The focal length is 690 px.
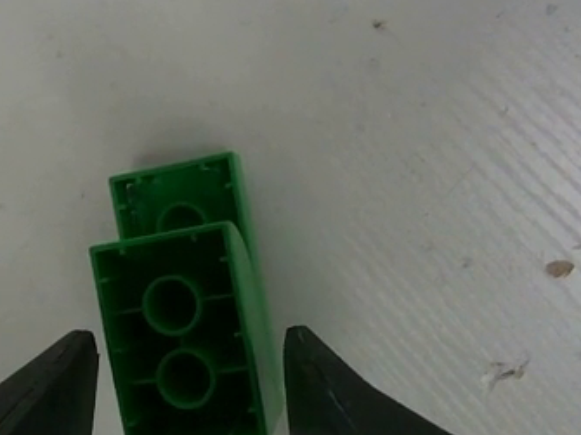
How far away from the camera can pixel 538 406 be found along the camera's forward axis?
0.540 ft

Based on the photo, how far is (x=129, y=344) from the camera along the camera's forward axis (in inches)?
5.75

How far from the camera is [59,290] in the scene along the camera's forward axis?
178 mm

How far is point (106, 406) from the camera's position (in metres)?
0.178

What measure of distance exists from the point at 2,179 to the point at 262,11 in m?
0.082

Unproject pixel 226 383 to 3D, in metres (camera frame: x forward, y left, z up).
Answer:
(0.146, 0.014, -0.036)

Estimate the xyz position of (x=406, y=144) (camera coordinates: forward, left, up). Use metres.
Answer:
(0.166, -0.027, 0.017)

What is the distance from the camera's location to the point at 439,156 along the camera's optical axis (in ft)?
0.544

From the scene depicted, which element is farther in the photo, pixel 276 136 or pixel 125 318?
pixel 276 136

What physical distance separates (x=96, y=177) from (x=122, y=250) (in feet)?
0.133

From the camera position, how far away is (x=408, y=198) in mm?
167

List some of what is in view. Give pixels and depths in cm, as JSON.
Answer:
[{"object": "green brick", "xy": [184, 337], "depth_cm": 14.5}]

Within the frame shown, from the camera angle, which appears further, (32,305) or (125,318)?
(32,305)

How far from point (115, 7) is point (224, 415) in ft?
0.345

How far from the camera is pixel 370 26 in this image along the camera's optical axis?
16.7 cm

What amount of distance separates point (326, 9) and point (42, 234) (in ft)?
0.305

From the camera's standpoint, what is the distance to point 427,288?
0.167 meters
